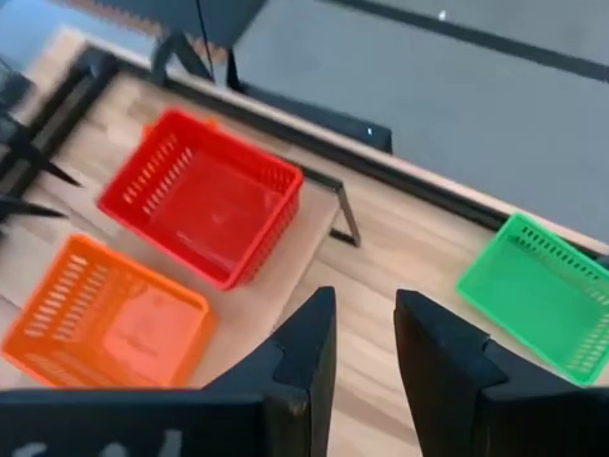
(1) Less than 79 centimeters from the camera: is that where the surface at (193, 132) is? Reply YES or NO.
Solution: YES.
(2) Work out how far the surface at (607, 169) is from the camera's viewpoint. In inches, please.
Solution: 52.8 inches.
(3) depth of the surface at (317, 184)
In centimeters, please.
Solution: 38.7 centimeters.
